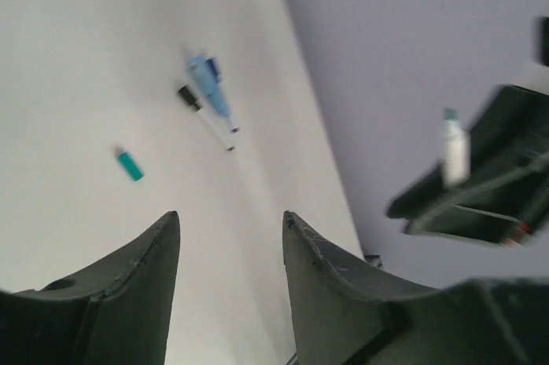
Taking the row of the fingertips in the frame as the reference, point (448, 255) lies below it.
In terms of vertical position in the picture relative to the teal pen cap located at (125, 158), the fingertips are further down.
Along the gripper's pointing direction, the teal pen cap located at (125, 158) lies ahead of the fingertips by 15cm.
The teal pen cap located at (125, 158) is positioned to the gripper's left.
